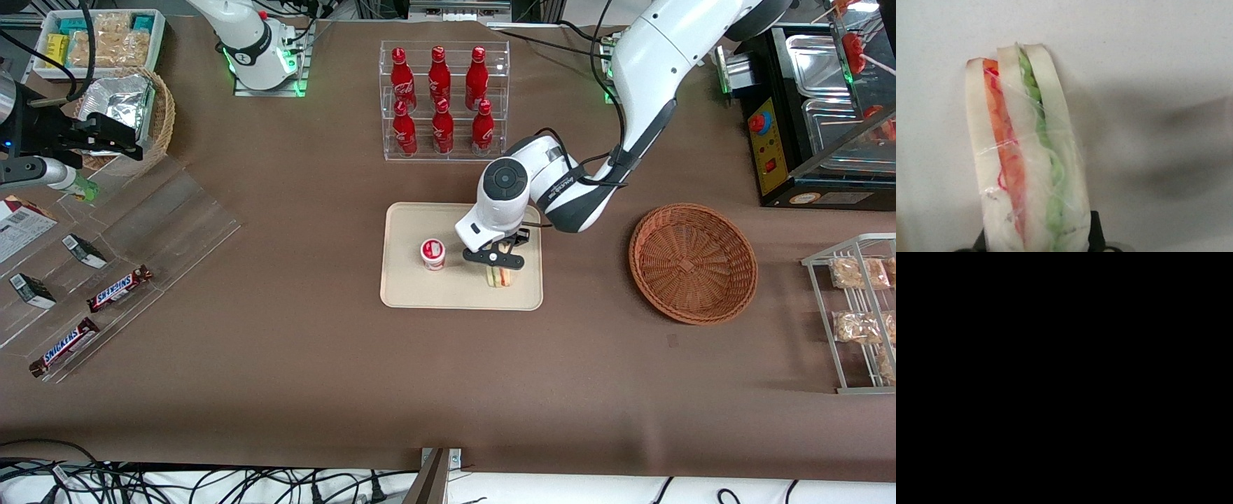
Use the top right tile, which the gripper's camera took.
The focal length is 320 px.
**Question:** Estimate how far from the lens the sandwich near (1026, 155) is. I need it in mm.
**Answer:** 127 mm

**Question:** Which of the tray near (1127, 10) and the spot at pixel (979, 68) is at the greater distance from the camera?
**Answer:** the tray near (1127, 10)

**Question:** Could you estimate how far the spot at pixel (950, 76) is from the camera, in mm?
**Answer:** 189 mm

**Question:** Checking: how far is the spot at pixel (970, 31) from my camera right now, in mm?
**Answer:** 183 mm

